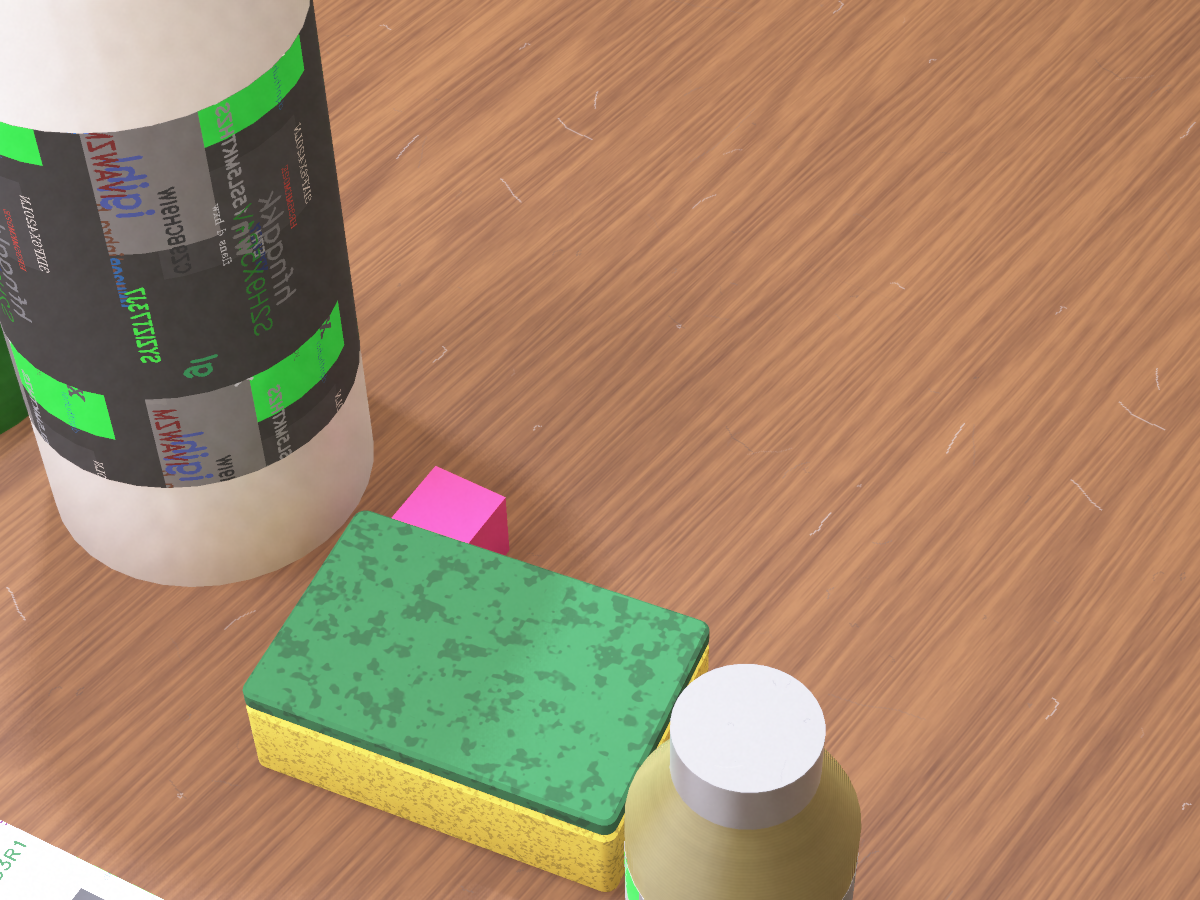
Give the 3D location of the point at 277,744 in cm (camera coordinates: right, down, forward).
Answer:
(-7.7, 7.1, 54.1)

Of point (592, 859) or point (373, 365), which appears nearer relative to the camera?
point (592, 859)

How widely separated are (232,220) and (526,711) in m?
0.13

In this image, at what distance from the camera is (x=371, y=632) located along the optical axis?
0.54 metres

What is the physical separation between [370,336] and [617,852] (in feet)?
0.65

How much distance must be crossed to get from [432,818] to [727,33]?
316 millimetres

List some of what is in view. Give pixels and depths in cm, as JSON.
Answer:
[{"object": "sponge", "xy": [473, 694], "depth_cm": 52.9}]

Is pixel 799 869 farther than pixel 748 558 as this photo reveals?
No

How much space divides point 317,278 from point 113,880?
0.15 metres

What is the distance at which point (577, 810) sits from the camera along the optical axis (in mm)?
507

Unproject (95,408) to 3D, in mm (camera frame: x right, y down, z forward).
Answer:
(-122, -10, 544)

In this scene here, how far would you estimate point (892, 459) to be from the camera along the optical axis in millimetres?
618

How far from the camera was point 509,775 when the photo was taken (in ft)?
1.69

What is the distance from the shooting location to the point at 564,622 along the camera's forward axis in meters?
0.54

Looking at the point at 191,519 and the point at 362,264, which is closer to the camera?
the point at 191,519

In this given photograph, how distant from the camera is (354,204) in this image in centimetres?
69.0

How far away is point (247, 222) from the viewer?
1.673 ft

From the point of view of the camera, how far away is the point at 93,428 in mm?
550
